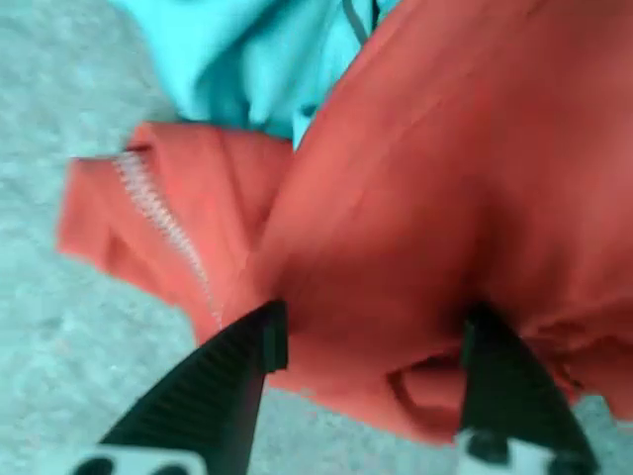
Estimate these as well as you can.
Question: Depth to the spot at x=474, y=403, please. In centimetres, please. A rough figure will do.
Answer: Around 9 centimetres

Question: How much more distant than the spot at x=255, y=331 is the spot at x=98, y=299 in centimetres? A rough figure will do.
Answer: Around 5 centimetres

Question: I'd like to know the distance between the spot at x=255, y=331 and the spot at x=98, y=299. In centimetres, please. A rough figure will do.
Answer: Around 8 centimetres

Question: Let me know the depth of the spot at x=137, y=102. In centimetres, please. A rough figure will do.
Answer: Around 14 centimetres

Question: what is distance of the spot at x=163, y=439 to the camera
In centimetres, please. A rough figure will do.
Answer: Around 8 centimetres

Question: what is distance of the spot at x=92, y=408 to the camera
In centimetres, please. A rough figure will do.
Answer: Around 18 centimetres

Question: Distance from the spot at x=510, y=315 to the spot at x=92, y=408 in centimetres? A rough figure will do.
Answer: Around 16 centimetres

